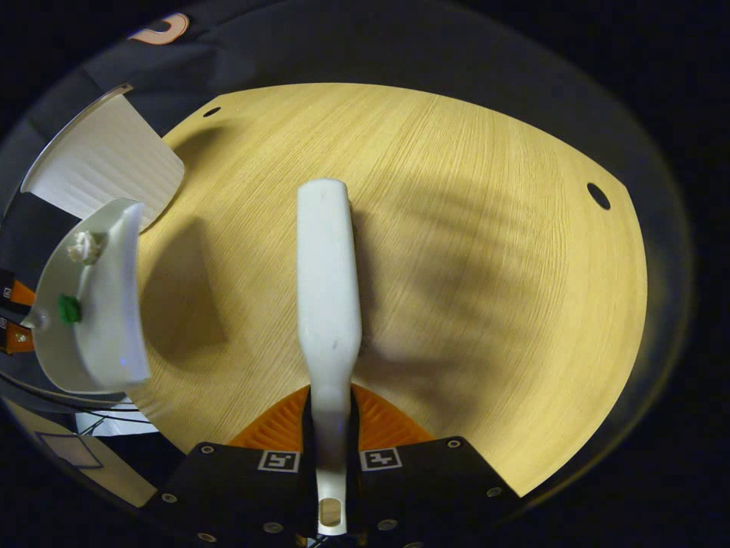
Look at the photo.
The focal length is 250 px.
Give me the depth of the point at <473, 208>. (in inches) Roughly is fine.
8
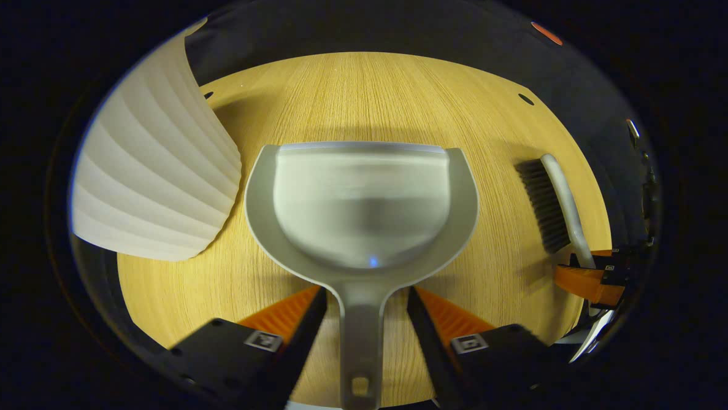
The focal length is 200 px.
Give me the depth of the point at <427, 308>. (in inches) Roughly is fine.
3
